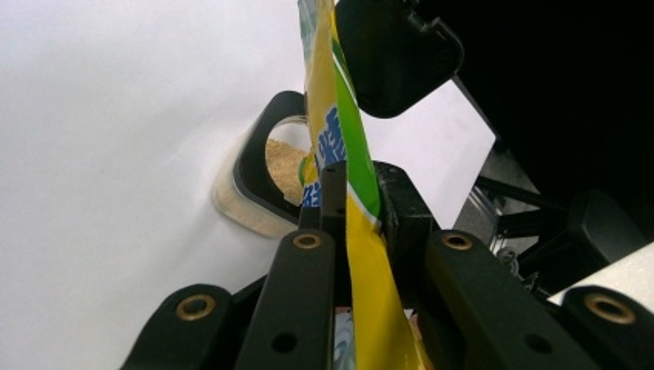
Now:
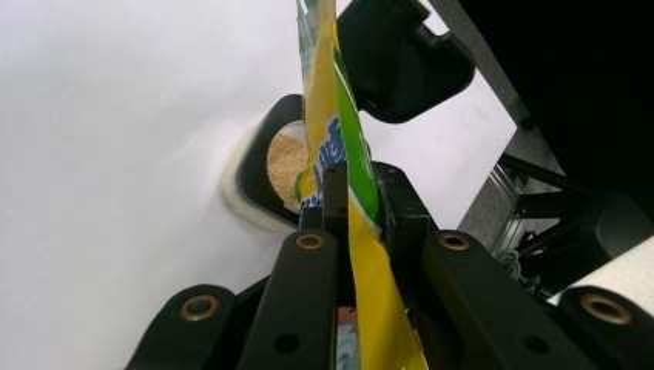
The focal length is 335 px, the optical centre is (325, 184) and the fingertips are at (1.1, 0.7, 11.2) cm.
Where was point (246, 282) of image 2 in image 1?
[241, 283]
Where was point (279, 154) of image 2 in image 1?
[273, 159]
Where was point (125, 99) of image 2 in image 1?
[115, 105]
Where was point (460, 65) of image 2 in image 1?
[449, 51]
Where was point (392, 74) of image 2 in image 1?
[385, 65]
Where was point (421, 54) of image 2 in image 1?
[413, 41]
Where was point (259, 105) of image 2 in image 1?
[250, 113]
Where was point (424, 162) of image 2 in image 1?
[413, 171]
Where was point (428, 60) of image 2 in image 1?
[418, 47]
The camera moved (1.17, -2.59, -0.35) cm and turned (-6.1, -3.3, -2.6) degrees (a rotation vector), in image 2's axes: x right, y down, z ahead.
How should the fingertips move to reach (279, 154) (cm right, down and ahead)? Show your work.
In image 1: (273, 159)
Lens distortion: small
Corrected for the turn = (273, 159) rotated by (6.1, 3.3, 2.6) degrees = (294, 121)
Disparity in y = 121 − 154 = -33 px
Pixels from centre = 121 − 184 = -63 px
Depth = (focal length × move down − pixels from centre × move ahead) ÷ disparity = (335 × (-2.59) − (-63) × (-0.35)) ÷ (-33) = (-867.65 − 22.05) ÷ (-33) = -889.7 ÷ (-33) = 27.0 cm
Right of the camera = (x − centre x) × depth ÷ focal length = (279 − 325) × 27.0 ÷ 335 = -3.7 cm
Down from the camera = (y − centre y) × depth ÷ focal length = (154 − 184) × 27.0 ÷ 335 = -2.4 cm
Offset = (right, down, depth) − fingertips = (-3.7, -2.4, 27.0) − (1.1, 0.7, 11.2) = (-4.8, -3.1, 15.8) cm
Between the fingers? no
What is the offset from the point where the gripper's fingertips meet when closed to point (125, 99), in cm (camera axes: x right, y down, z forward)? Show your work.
In image 1: (115, 105)
Lens distortion: small
Corrected for the turn = (115, 105) rotated by (6.1, 3.3, 2.6) degrees = (139, 60)
Disparity in y = 60 − 99 = -39 px
Pixels from centre = 60 − 184 = -124 px
Depth = (focal length × move down − pixels from centre × move ahead) ÷ disparity = (335 × (-2.59) − (-124) × (-0.35)) ÷ (-39) = (-867.65 − 43.4) ÷ (-39) = -911.05 ÷ (-39) = 23.4 cm
Right of the camera = (x − centre x) × depth ÷ focal length = (125 − 325) × 23.4 ÷ 335 = -14.0 cm
Down from the camera = (y − centre y) × depth ÷ focal length = (99 − 184) × 23.4 ÷ 335 = -5.9 cm
Offset = (right, down, depth) − fingertips = (-14.0, -5.9, 23.4) − (1.1, 0.7, 11.2) = (-15.1, -6.6, 12.2) cm
Between the fingers? no
